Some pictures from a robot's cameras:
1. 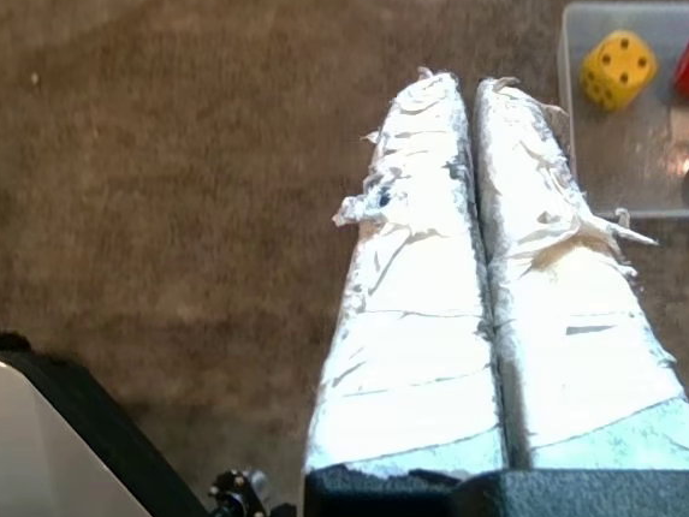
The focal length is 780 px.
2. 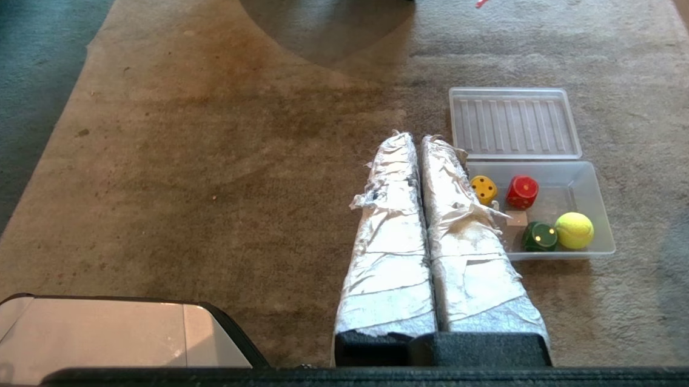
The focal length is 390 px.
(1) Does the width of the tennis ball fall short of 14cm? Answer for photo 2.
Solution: yes
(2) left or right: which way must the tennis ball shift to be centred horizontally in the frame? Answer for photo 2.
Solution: left
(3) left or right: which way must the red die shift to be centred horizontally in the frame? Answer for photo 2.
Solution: left
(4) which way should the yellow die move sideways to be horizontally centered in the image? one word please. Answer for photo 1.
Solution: left
